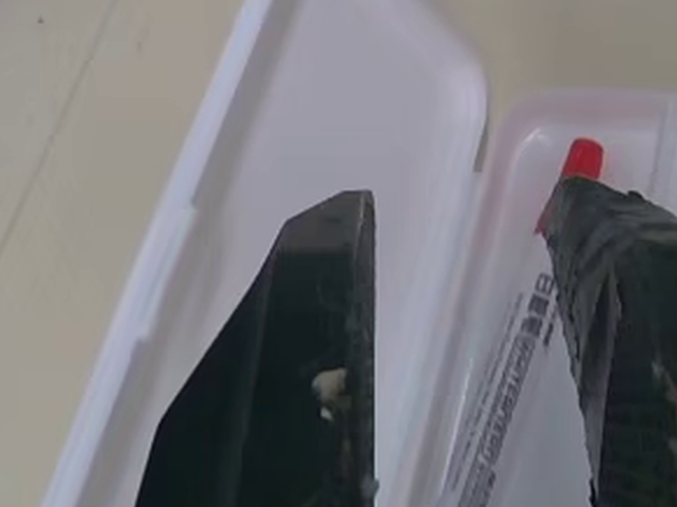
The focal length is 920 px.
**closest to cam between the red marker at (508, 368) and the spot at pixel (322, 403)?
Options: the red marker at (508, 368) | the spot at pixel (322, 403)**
the spot at pixel (322, 403)

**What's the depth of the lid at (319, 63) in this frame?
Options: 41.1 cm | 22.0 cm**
22.0 cm

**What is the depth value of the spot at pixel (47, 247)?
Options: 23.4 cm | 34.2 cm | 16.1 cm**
34.2 cm

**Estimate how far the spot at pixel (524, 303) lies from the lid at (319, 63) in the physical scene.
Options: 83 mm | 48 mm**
83 mm

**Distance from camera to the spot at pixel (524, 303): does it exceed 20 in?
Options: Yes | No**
No

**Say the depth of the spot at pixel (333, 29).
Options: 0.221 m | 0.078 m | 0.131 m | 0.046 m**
0.221 m

